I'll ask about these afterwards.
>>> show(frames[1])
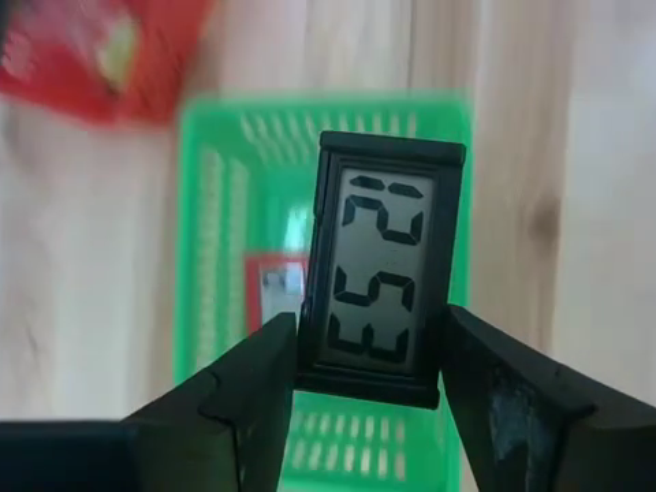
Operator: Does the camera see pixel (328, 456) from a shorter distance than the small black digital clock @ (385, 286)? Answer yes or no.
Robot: No
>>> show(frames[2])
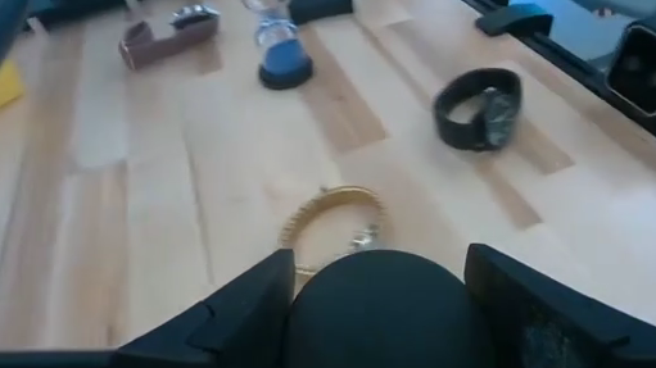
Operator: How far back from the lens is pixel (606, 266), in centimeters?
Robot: 19.5 cm
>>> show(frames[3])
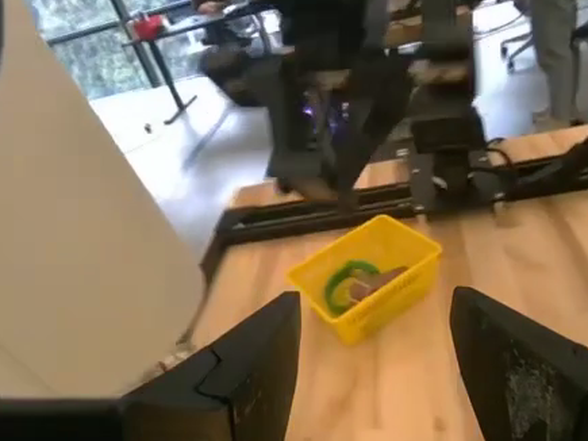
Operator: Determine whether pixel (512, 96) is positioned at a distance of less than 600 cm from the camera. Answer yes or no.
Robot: Yes
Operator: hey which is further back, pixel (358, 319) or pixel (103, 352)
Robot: Pixel (358, 319)
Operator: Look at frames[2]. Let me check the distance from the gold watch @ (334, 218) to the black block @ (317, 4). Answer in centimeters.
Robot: 25.1 cm
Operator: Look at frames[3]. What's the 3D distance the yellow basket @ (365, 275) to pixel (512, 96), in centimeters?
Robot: 270.0 cm
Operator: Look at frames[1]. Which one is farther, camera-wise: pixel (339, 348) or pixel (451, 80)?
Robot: Pixel (451, 80)
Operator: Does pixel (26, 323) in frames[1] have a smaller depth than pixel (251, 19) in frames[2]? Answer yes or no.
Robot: Yes
